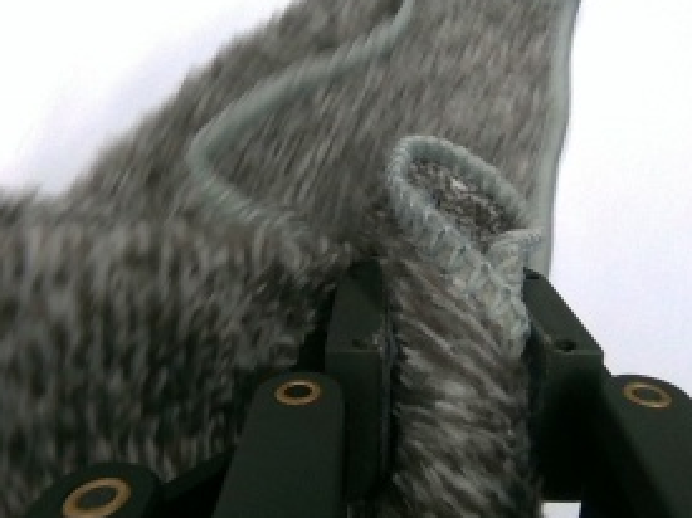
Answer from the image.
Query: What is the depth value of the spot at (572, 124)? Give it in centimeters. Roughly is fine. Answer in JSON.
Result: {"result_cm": 13}
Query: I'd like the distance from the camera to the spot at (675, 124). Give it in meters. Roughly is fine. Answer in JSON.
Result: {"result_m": 0.14}
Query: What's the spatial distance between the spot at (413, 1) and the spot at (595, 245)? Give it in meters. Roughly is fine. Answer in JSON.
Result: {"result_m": 0.07}
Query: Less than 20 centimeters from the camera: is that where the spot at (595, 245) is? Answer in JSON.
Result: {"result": true}
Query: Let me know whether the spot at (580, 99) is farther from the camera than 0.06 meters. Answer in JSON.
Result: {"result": true}
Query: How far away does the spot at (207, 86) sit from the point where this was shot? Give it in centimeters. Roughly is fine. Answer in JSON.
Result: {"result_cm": 11}
